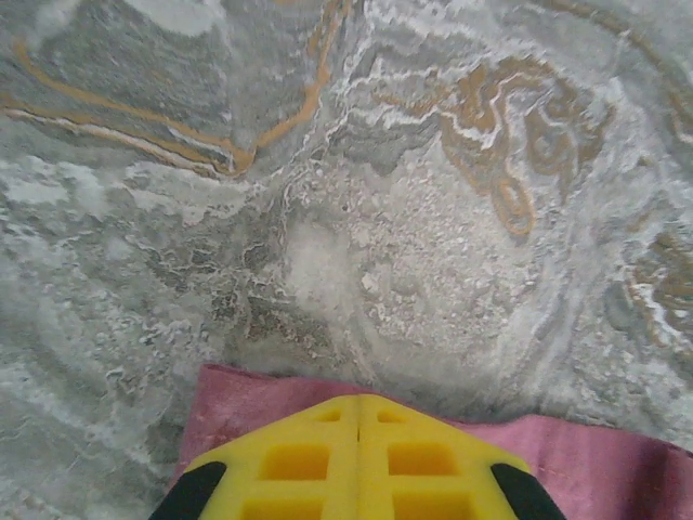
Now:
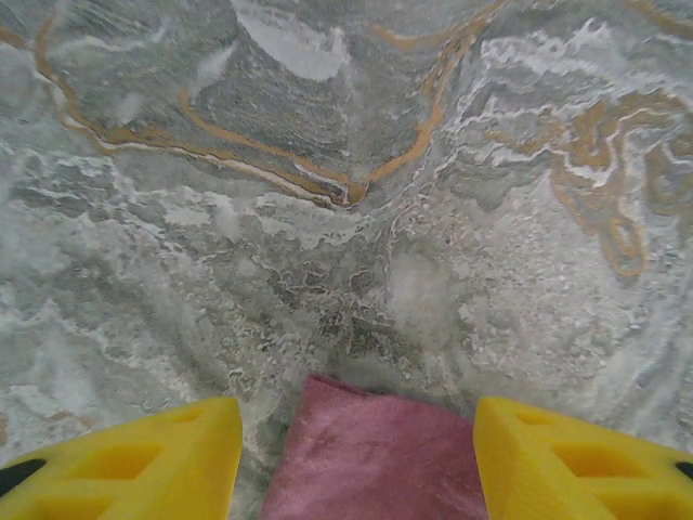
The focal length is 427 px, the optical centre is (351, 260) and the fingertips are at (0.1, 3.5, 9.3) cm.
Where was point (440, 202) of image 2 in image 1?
[334, 167]
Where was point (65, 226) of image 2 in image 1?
out of view
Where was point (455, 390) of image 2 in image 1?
[365, 364]
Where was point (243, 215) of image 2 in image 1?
[110, 188]
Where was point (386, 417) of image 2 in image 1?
[293, 401]
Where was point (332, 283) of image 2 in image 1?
[223, 260]
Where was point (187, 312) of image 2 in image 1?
[47, 307]
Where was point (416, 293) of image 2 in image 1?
[316, 264]
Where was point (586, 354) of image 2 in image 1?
[489, 314]
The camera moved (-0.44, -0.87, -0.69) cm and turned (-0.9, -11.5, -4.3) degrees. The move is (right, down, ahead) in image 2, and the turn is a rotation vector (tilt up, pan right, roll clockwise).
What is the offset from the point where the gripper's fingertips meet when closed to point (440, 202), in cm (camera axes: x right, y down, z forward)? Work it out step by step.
In image 1: (334, 167)
Lens distortion: small
Without the rotation = (334, 167) rotated by (0.9, 11.5, 4.3) degrees = (428, 161)
Parallax in y = 161 - 202 = -41 px
Pixels from centre = 161 - 260 = -99 px
Depth = (focal length * move down - pixels from centre * move ahead) / parallax = (427 * (-0.87) - (-99) * (-0.69)) / (-41) = (-371.49 - 68.31) / (-41) = -439.8 / (-41) = 10.7 cm
Right of the camera = (x - centre x) * depth / focal length = (440 - 351) * 10.7 / 427 = 2.2 cm
Down from the camera = (y - centre y) * depth / focal length = (202 - 260) * 10.7 / 427 = -1.5 cm
From the fingertips = (right, down, depth) - fingertips = (2.2, -1.5, 10.7) - (0.1, 3.5, 9.3) = (2.1, -5.0, 1.4) cm
Would closing now pinch that exact spot? no
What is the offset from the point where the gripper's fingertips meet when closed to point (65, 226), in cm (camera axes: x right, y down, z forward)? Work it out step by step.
In image 1: out of view, so can't triangulate
Depth by eye: about 10.2 cm
Right of the camera = (x - centre x) * depth / focal length = (65 - 351) * 10.2 / 427 = -6.8 cm
Down from the camera = (y - centre y) * depth / focal length = (226 - 260) * 10.2 / 427 = -0.8 cm
From the fingertips = (right, down, depth) - fingertips = (-6.8, -0.8, 10.2) - (0.1, 3.5, 9.3) = (-6.9, -4.3, 0.9) cm
Would closing now pinch that exact spot? no
